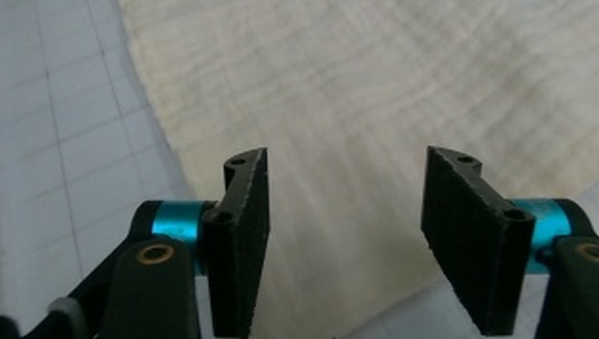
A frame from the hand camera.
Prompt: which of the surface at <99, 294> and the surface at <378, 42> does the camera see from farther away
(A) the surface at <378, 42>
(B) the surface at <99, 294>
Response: A

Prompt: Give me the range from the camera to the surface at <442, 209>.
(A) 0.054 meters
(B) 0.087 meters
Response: B

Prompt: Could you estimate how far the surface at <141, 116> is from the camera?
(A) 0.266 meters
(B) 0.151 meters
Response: B

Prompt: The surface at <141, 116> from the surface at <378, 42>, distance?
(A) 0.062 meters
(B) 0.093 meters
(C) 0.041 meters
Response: B

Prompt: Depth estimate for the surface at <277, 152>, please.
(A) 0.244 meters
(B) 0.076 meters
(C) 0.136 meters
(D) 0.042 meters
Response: C

